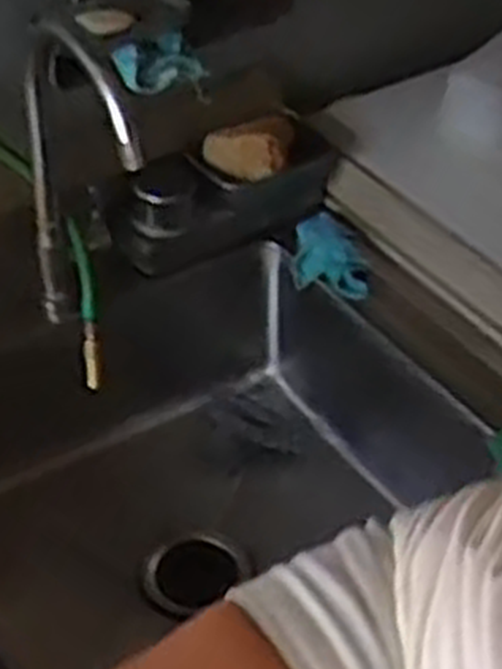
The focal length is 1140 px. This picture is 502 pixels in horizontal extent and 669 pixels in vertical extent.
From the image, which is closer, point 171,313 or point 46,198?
point 46,198

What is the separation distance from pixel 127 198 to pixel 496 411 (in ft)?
1.32

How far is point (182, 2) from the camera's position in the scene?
1045 millimetres

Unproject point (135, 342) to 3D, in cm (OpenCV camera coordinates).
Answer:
(-12.2, 0.9, 119.4)

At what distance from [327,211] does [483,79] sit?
20.2 cm

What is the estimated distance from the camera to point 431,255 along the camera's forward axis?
1.13 metres

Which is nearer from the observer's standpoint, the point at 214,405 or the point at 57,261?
the point at 57,261

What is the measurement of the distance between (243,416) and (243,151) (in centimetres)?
28.7

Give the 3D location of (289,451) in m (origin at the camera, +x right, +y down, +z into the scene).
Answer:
(0.041, 0.128, 1.238)

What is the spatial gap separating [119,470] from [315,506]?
0.22 metres

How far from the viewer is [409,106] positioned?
3.970ft

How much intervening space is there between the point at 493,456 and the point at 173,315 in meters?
0.40

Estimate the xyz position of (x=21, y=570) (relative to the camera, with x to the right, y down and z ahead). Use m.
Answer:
(-0.242, 0.248, 1.169)

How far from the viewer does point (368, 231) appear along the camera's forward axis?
119.3 cm

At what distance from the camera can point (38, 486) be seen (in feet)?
3.85

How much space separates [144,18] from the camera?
3.405 ft

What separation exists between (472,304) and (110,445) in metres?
0.40

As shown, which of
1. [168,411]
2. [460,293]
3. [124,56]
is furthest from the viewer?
[168,411]

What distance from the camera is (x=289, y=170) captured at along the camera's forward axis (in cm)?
115.7

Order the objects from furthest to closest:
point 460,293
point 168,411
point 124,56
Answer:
1. point 168,411
2. point 460,293
3. point 124,56

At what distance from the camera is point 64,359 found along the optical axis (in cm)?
113.9

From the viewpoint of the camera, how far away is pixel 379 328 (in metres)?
1.12
